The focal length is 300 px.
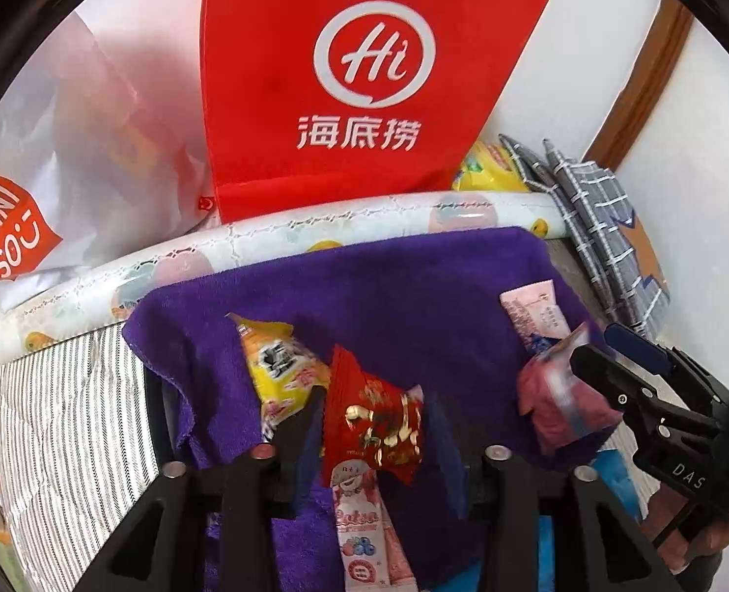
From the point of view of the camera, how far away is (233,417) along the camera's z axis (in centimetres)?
15.6

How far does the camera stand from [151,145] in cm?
16.3

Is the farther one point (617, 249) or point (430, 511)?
point (617, 249)

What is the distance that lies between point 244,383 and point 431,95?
0.791 feet

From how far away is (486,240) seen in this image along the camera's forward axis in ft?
0.834

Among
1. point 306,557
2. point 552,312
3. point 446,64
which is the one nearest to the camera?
point 306,557

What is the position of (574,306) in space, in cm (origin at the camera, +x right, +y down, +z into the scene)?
(19.0, 0.6, 22.7)

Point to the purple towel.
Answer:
(399, 288)

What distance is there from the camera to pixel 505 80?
0.182 m

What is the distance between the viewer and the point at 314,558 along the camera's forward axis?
115 millimetres

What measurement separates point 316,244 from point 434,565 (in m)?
0.215

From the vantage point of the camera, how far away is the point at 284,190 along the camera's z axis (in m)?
0.230

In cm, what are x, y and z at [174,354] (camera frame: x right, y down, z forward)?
(-11.4, 3.3, 15.3)

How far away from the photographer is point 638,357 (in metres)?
0.140

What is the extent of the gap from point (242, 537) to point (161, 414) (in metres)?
0.122

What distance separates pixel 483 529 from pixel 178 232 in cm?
30.9

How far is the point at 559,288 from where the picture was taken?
23.8 centimetres

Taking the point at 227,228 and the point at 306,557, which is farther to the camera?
the point at 227,228
